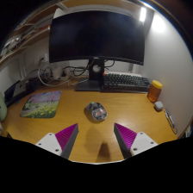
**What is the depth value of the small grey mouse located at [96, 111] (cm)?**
Maybe 27.5 cm.

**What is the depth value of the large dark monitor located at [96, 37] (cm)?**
Maybe 29.2 cm.

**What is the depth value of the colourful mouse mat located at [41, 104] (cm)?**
Maybe 31.8 cm.

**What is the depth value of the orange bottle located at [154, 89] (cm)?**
Maybe 33.3 cm.

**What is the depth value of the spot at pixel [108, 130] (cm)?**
Maybe 24.0 cm.

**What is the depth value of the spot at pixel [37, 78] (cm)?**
Maybe 58.3 cm.

